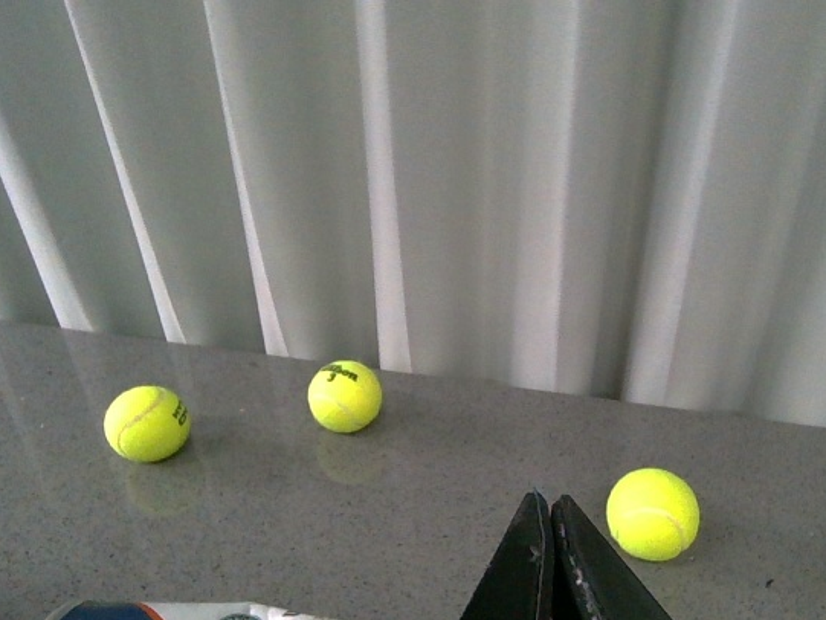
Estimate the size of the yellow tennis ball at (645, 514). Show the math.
Actual size ~ 6.6 cm
Edges: (606, 514), (698, 514)
Size in pixels = 698 - 606 = 92 px
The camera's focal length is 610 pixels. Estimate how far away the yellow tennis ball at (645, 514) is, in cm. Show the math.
Distance from the camera = focal length * actual size / size in pixels = 610 * 6.6 / 92 = 43.8 cm
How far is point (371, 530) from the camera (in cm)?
48.6
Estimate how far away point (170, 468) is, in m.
0.547
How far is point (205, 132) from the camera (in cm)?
60.1
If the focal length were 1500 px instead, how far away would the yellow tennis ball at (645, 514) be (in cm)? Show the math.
Distance from the camera = focal length * actual size / size in pixels = 1500 * 6.6 / 92 = 107.6 cm
